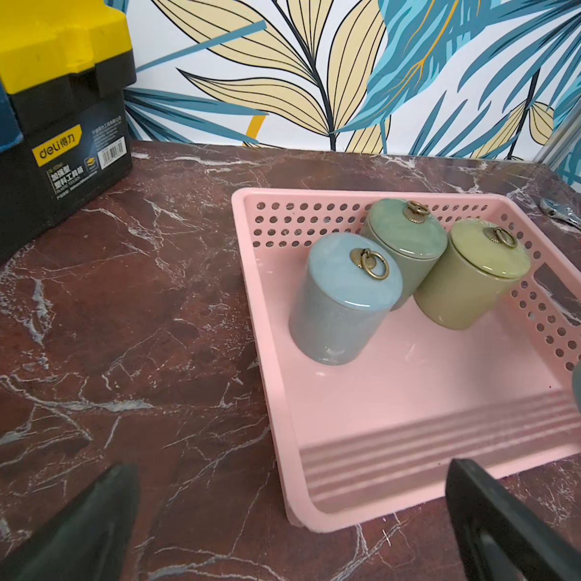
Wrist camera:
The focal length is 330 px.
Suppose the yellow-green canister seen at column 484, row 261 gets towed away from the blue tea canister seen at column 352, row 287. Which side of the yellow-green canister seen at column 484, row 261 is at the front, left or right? right
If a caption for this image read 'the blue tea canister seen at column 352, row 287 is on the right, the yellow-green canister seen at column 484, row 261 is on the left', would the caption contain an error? yes
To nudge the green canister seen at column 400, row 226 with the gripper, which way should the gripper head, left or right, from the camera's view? right
